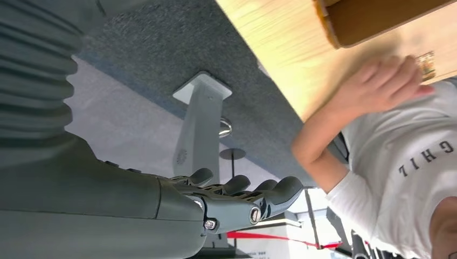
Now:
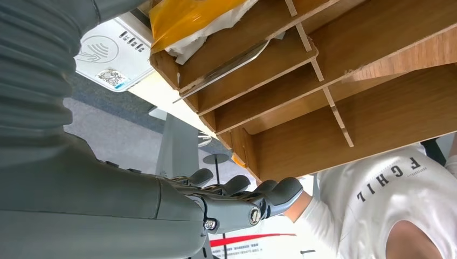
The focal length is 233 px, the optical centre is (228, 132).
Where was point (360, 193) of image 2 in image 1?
[402, 167]
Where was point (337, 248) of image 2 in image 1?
[375, 222]
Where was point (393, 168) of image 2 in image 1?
[442, 144]
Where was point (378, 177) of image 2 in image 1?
[423, 152]
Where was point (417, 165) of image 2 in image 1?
out of view
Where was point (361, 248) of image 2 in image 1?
[401, 223]
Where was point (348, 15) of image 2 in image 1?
out of view
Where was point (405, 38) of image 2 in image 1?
out of view
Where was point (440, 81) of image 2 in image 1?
out of view
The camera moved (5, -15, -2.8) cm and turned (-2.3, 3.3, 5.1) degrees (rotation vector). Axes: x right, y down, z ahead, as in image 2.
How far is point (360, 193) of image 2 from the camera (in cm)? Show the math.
Match in image 1: (402, 167)
Lens distortion: small
Without the rotation = (402, 167) rotated by (2.3, -3.3, -5.1) degrees = (383, 142)
Parallax in y = 142 − 193 = -51 px
Pixels from centre = 142 − 132 = 10 px
Depth = (focal length × move down − pixels from centre × move ahead) ÷ parallax = (233 × (-15) − 10 × (-2.8)) ÷ (-51) = (-3495 − (-28)) ÷ (-51) = -3467 ÷ (-51) = 68.0 cm
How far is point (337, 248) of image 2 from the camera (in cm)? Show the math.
Match in image 1: (375, 222)
Lens distortion: small
Without the rotation = (375, 222) rotated by (2.3, -3.3, -5.1) degrees = (362, 196)
Parallax in y = 196 − 248 = -52 px
Pixels from centre = 196 − 132 = 64 px
Depth = (focal length × move down − pixels from centre × move ahead) ÷ parallax = (233 × (-15) − 64 × (-2.8)) ÷ (-52) = (-3495 − (-179.2)) ÷ (-52) = -3315.8 ÷ (-52) = 63.8 cm
